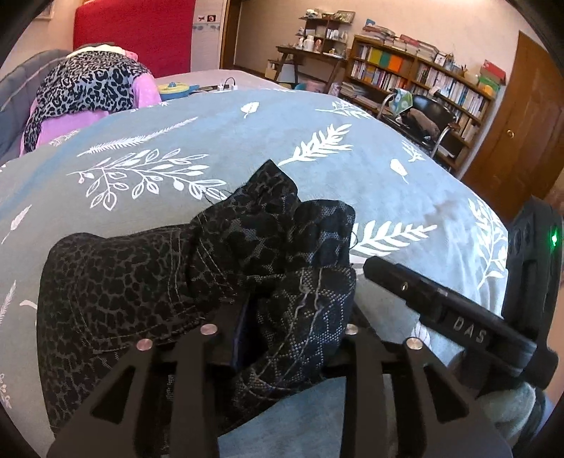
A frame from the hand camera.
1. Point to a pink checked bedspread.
Pink checked bedspread not found
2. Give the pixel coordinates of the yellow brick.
No yellow brick in this image
3. Find a grey-blue bedspread and give the pixel.
x=247, y=141
4. Ranking the chair and the spot at pixel x=320, y=285 by distance from the camera, which comes out farther?
chair
